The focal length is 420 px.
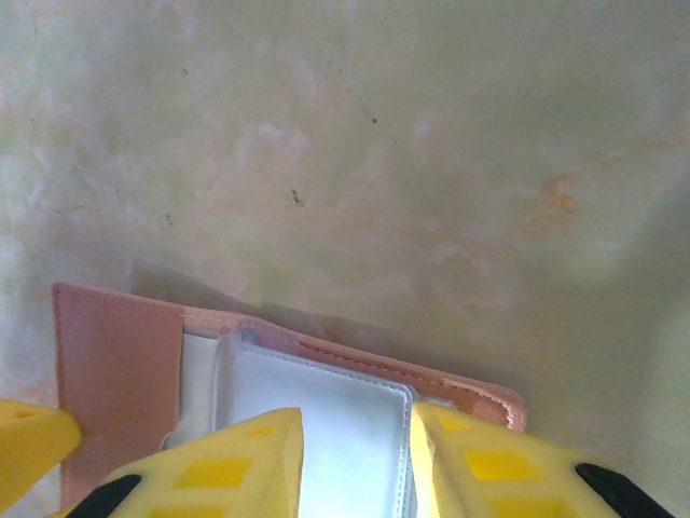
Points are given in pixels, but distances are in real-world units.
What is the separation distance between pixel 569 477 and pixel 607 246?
4.8 centimetres

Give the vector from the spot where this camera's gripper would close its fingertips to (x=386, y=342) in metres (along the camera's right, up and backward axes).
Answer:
(0.008, 0.015, -0.018)

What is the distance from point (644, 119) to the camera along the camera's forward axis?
81 millimetres

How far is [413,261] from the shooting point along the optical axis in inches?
4.15

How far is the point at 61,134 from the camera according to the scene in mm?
167

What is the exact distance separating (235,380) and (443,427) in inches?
2.90

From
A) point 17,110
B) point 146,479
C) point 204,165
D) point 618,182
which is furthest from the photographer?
point 17,110

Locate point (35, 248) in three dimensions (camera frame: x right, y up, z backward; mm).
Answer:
(-139, 5, -184)

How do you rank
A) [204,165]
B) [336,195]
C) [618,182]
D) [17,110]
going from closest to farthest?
[618,182] < [336,195] < [204,165] < [17,110]

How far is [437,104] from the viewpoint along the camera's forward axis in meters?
0.099

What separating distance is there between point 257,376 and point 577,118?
10.5 centimetres

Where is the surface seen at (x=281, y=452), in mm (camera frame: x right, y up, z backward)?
(-11, -33, -72)

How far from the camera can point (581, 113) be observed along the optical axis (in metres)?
0.086

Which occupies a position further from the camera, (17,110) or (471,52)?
(17,110)

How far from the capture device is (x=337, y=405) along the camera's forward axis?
0.365ft

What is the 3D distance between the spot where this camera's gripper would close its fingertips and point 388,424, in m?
0.017

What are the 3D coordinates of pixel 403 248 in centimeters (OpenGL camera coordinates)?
(1.4, 0.3, -10.6)

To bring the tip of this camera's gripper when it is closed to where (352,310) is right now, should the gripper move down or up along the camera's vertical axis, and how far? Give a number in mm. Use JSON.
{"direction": "up", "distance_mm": 23}

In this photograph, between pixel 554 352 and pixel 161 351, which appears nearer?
pixel 554 352

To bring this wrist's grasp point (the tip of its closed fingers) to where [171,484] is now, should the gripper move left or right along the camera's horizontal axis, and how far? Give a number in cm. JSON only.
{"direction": "left", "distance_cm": 2.8}

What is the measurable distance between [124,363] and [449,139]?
0.131m

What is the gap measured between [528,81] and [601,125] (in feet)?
0.057

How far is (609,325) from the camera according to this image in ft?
0.285

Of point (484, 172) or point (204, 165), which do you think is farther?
point (204, 165)

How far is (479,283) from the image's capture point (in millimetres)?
98

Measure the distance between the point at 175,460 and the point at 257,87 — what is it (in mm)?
98

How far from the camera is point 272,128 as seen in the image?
12.1 cm
